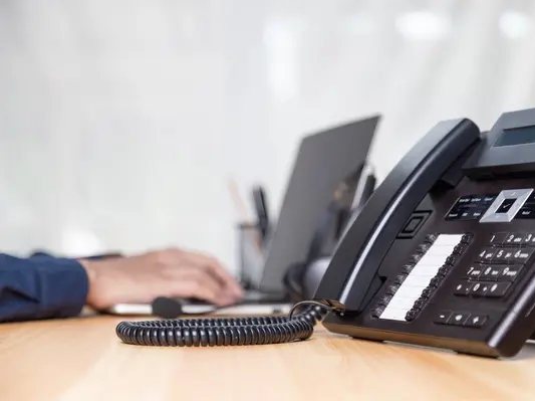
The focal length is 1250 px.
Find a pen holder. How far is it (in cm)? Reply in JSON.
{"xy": [250, 254], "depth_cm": 193.7}
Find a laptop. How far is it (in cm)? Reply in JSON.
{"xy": [294, 214], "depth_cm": 155.6}
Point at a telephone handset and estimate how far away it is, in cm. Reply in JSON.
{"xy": [390, 209], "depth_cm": 107.5}
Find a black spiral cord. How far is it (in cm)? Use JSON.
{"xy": [224, 329], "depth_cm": 106.4}
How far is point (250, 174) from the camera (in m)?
2.13
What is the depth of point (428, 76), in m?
2.08
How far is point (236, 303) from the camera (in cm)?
150.1
